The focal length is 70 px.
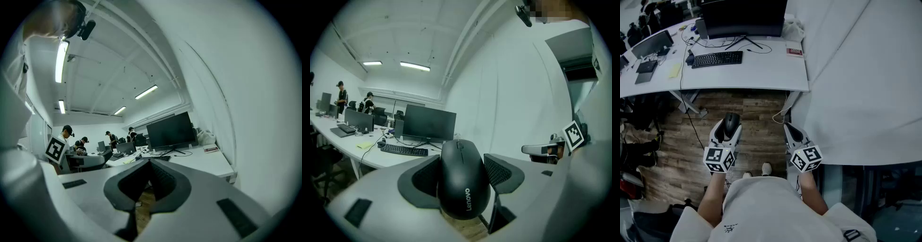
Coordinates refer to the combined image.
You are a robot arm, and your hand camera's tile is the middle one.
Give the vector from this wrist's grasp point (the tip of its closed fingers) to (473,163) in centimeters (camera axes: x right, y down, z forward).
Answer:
(0.8, 0.5, -2.3)

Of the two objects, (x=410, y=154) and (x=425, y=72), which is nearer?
(x=410, y=154)

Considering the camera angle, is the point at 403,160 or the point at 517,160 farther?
the point at 403,160

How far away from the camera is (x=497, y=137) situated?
0.575 meters

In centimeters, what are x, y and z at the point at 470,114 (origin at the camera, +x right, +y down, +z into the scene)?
(14.3, -10.3, 108.7)

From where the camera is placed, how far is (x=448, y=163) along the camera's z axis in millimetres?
88

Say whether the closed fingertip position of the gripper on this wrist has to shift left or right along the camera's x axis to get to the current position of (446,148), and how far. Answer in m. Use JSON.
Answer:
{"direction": "left", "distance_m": 0.032}

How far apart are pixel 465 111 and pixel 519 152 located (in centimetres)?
103.3

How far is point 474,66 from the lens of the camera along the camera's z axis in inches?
50.07

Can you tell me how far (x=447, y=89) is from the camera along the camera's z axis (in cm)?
333.6

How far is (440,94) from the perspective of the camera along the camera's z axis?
3.145 metres

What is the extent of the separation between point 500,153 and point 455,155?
0.565m

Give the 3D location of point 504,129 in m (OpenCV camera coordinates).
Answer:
(0.351, 0.069, 0.524)

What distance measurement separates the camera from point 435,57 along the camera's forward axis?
1.947m

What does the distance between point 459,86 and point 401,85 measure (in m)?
2.694

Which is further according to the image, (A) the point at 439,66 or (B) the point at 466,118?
(A) the point at 439,66

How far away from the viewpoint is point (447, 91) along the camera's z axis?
11.120 feet

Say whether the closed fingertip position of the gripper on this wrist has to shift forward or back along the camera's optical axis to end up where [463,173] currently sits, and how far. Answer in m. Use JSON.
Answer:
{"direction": "back", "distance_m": 0.036}

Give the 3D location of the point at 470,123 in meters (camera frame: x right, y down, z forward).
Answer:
(0.130, 0.035, 1.046)

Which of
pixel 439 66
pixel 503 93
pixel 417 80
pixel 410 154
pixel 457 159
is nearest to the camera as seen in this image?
pixel 457 159

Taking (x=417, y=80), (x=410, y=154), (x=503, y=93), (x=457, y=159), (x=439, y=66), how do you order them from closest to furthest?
(x=457, y=159)
(x=410, y=154)
(x=503, y=93)
(x=439, y=66)
(x=417, y=80)

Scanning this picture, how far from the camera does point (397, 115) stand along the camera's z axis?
7.341 feet

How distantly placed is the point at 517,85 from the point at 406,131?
1151 millimetres

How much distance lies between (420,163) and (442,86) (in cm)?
353.7

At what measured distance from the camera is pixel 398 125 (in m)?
0.716

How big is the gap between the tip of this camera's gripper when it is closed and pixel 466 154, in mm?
14

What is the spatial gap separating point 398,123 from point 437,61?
8.627ft
